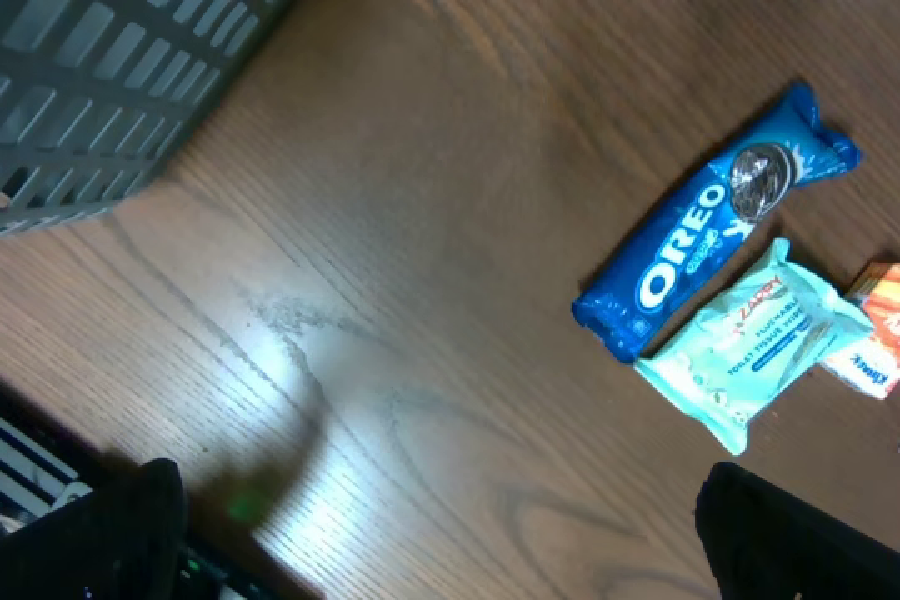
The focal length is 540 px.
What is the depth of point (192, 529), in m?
0.39
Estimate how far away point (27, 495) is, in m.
0.36
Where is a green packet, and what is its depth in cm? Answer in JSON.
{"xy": [779, 322], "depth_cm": 32.2}
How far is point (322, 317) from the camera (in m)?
0.37
